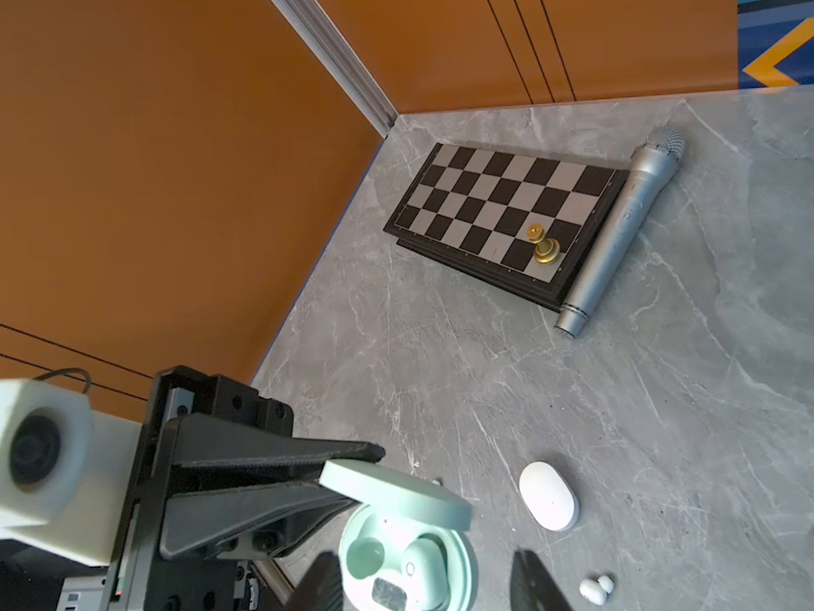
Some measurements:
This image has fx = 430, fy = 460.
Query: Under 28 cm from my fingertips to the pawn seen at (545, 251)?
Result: no
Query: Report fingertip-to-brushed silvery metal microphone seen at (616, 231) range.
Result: ~43.8 cm
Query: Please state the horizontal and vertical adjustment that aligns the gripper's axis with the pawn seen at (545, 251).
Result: 13.7 cm to the right, 5.8 cm down
